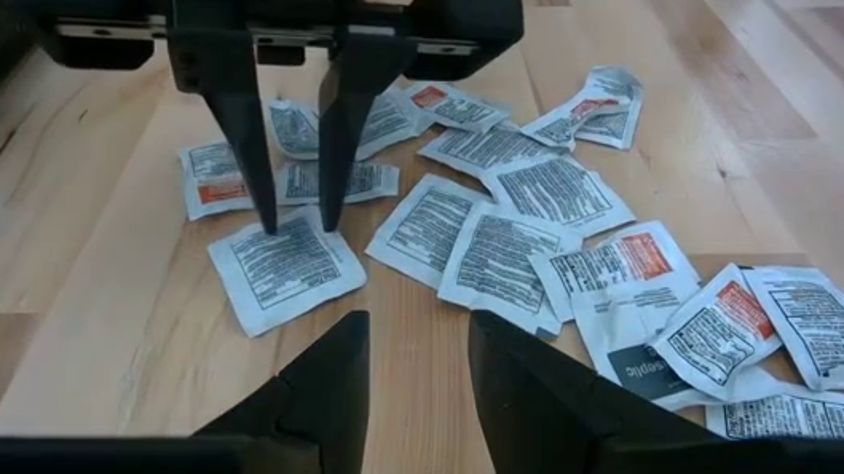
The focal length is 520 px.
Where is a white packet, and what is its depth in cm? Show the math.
Location: (284, 272)
Opposite edges: (227, 293), (342, 238)
Size in the image = sqrt((342 - 227)^2 + (293 - 238)^2) = 127 px
True size ≈ 5.3 cm
Depth = focal length * true size / size in the image = 520 * 5.3 / 127 = 21.7 cm
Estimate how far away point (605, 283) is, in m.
0.199
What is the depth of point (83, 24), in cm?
18.2
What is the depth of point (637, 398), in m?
0.068
